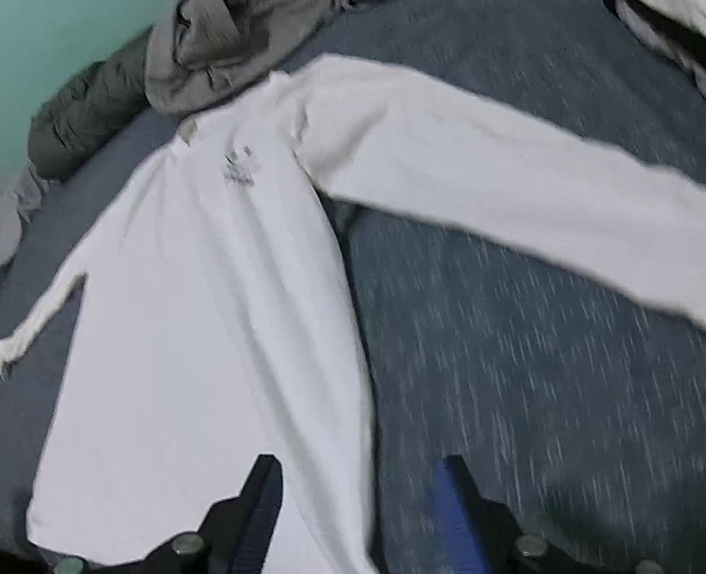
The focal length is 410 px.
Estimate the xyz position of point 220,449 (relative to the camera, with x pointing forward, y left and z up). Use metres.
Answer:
(0.280, 0.101, -0.119)

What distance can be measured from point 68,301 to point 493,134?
0.68m

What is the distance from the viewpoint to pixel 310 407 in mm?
260

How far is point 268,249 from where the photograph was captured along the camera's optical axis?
0.37m

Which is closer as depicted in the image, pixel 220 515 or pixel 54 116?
pixel 220 515

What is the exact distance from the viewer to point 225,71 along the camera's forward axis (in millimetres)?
712

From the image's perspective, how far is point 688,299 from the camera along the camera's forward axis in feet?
0.54

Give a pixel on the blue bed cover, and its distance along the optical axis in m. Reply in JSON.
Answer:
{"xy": [595, 436], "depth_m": 0.164}

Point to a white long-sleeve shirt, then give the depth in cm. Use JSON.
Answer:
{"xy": [198, 330], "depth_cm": 36.4}

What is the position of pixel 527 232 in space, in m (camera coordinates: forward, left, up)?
(0.247, -0.110, 0.038)

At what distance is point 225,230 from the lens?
424mm

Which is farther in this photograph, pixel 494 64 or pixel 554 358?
pixel 494 64

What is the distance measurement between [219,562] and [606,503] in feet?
0.55

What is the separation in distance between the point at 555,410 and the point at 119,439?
1.282 ft

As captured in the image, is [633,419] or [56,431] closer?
[633,419]

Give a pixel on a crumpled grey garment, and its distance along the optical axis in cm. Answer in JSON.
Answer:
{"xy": [253, 32], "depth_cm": 71.0}

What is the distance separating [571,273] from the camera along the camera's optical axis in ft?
0.72

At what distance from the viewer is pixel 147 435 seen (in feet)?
1.09

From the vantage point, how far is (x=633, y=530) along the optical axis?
5.04 inches

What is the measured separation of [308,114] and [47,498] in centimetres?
58.3
